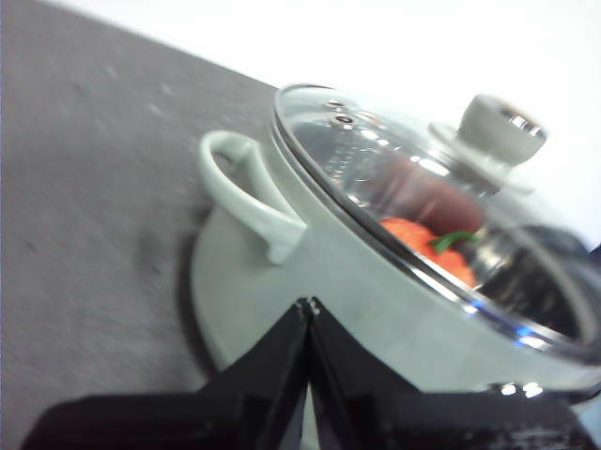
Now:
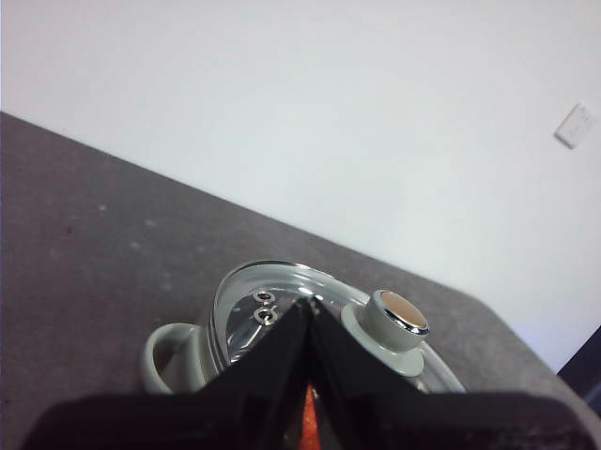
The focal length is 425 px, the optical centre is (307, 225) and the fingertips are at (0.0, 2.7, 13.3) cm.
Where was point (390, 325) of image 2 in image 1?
[503, 127]
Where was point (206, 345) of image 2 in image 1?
[275, 155]
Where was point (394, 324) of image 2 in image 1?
[509, 125]
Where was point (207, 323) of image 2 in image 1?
[268, 141]
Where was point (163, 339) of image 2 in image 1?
[218, 151]
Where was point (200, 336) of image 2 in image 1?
[263, 151]
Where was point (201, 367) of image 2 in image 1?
[274, 181]
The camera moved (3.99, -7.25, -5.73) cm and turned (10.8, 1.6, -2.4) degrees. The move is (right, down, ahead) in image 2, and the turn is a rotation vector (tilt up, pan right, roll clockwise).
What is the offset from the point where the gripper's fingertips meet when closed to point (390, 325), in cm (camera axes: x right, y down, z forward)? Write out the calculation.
In image 1: (503, 127)
Lens distortion: small
Without the rotation = (503, 127) rotated by (-10.8, -1.6, 2.4) degrees = (487, 217)
Shift in y = 217 - 325 = -108 px
Pixels from centre = 217 - 225 = -8 px
Depth = (focal length · move down - pixels from centre · move ahead) / shift = (425 · (-7.25) - (-8) · (-5.73)) / (-108) = (-3081.25 - 45.84) / (-108) = -3127.09 / (-108) = 29.0 cm
Right of the camera = (x - centre x) · depth / focal length = (390 - 307) · 29.0 / 425 = 5.7 cm
Down from the camera = (y - centre y) · depth / focal length = (325 - 225) · 29.0 / 425 = 6.8 cm
From the fingertips = (right, down, depth) - fingertips = (5.7, 6.8, 29.0) - (0.0, 2.7, 13.3) = (5.7, 4.1, 15.7) cm
Is that point where the fingertips would close? no
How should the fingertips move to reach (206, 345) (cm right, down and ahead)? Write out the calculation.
In image 1: (275, 155)
Lens distortion: small
Without the rotation = (275, 155) rotated by (-10.8, -1.6, 2.4) degrees = (265, 234)
Shift in y = 234 - 345 = -111 px
Pixels from centre = 234 - 225 = 9 px
Depth = (focal length · move down - pixels from centre · move ahead) / shift = (425 · (-7.25) - 9 · (-5.73)) / (-111) = (-3081.25 - (-51.57)) / (-111) = -3029.68 / (-111) = 27.3 cm
Right of the camera = (x - centre x) · depth / focal length = (206 - 307) · 27.3 / 425 = -6.5 cm
Down from the camera = (y - centre y) · depth / focal length = (345 - 225) · 27.3 / 425 = 7.7 cm
From the fingertips = (right, down, depth) - fingertips = (-6.5, 7.7, 27.3) - (0.0, 2.7, 13.3) = (-6.5, 5.0, 14.0) cm
Is that point where the fingertips would close? no
